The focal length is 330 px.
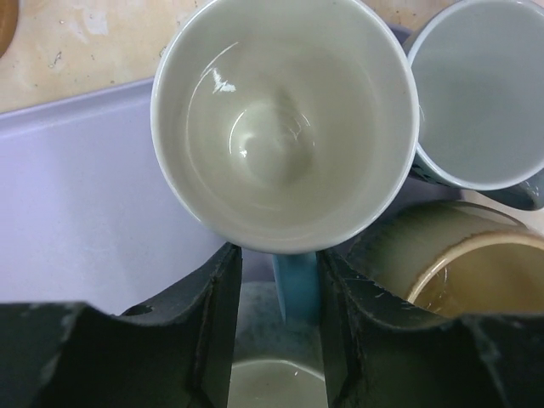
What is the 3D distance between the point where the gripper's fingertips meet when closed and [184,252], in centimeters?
8.0

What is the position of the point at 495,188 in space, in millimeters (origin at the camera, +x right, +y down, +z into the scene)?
(80, -6, 120)

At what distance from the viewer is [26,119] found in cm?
19.0

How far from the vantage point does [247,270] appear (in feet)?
0.68

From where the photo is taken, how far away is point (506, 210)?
21.5cm

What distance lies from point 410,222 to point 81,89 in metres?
0.20

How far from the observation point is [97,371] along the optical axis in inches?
1.48

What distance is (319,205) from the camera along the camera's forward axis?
0.12 m

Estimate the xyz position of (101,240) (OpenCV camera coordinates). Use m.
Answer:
(-0.106, 0.022, 0.201)

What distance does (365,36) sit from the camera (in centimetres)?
10.2

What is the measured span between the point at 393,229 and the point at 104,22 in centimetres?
19.9

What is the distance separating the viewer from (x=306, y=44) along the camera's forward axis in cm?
11.3

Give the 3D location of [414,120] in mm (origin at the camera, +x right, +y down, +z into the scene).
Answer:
(42, -26, 101)

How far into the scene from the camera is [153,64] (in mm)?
196

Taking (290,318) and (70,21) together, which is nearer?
(290,318)

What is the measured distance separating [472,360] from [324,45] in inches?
4.06

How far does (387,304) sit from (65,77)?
0.701 ft

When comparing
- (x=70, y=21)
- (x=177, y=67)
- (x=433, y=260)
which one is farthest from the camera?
(x=70, y=21)

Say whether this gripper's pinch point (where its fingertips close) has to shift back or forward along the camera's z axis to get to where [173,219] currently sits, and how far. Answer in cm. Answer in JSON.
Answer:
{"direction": "forward", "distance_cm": 5.3}

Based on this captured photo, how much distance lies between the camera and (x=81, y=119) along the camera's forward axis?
19.4 centimetres

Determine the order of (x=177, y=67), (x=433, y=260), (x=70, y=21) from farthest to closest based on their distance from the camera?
1. (x=70, y=21)
2. (x=433, y=260)
3. (x=177, y=67)

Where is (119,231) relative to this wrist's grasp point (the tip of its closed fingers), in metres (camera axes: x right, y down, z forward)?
(-0.096, -0.003, 0.052)

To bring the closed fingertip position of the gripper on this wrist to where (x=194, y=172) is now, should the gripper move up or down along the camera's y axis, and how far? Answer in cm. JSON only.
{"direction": "up", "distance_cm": 3.0}

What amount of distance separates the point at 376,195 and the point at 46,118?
0.634 ft

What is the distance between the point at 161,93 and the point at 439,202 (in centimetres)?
13.5

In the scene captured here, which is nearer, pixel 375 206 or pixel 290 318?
pixel 375 206

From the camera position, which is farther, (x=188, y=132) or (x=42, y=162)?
(x=42, y=162)
